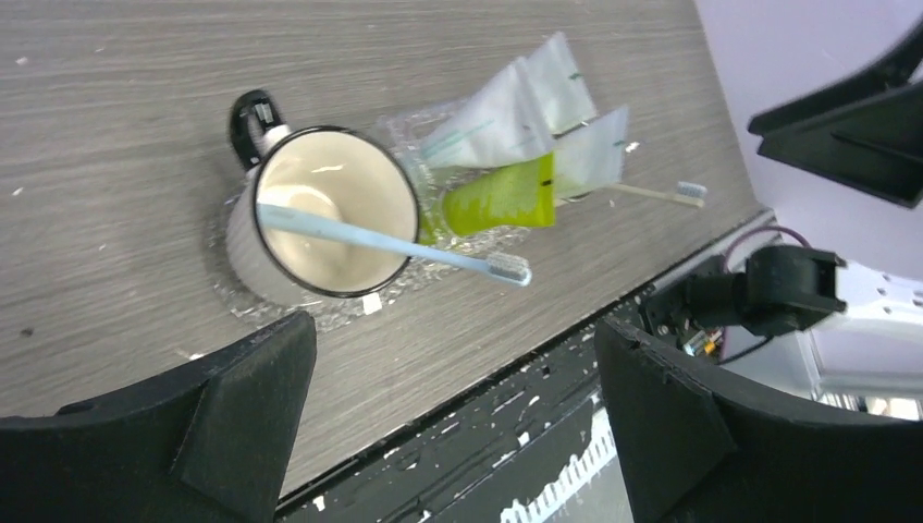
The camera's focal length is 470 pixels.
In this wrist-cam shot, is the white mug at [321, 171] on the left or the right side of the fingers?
left
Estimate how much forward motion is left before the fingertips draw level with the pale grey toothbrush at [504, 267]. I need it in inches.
2.6 inches
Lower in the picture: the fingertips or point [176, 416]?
point [176, 416]
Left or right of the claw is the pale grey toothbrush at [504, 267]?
right
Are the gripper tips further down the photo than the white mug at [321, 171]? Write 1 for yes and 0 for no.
1
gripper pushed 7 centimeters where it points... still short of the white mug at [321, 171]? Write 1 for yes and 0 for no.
1
